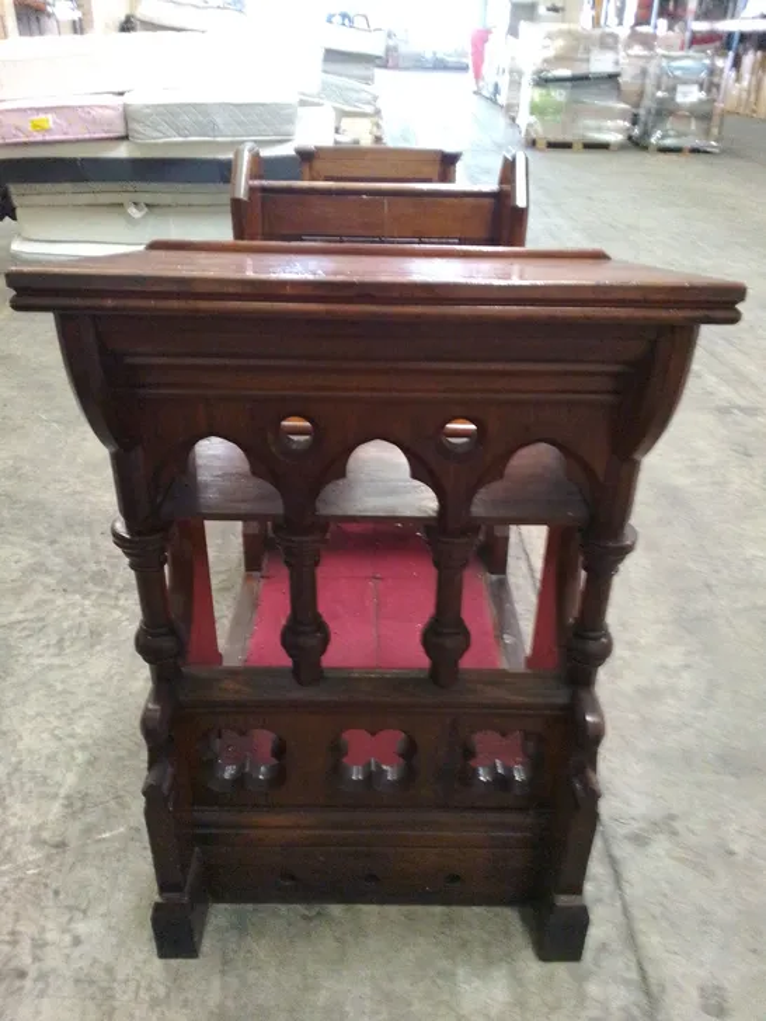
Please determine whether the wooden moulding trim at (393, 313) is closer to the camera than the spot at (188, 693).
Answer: Yes
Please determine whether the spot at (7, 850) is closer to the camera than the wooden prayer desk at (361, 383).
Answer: No
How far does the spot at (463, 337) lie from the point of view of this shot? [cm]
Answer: 135.4cm
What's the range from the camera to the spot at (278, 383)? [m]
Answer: 1.394m
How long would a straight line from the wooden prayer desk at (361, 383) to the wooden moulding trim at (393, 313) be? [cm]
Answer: 11.8cm
